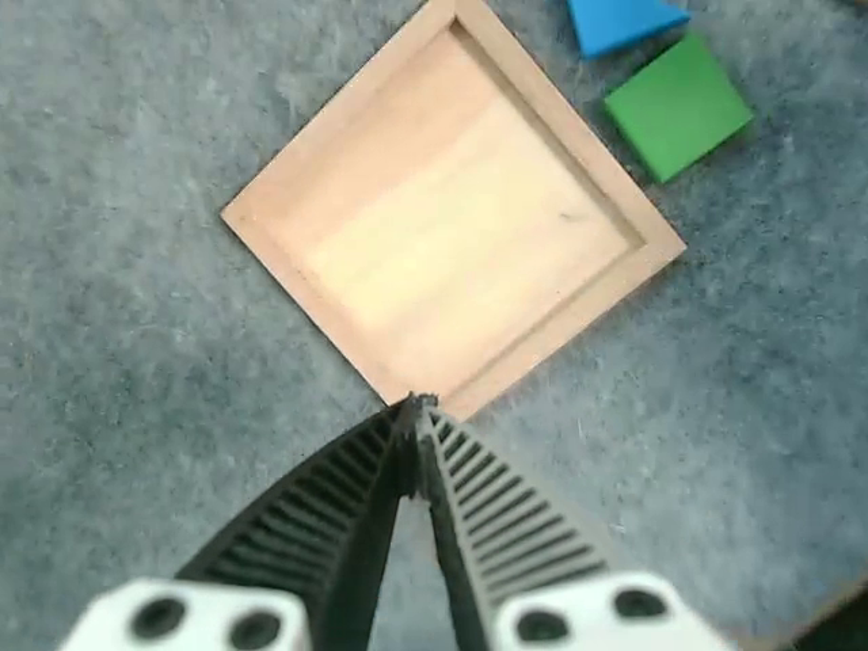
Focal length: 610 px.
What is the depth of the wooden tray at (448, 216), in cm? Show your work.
Physical span ≈ 12.0 cm
Opposite edges: (339, 92), (556, 349)
Span in pixels = √((556 − 339)² + (349 − 92)²) = 336 px
Distance = focal length × physical span ÷ span in pixels = 610 × 12.0 ÷ 336 = 21.8 cm
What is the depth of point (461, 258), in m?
0.227
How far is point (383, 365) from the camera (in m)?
0.232
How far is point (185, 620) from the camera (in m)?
0.070
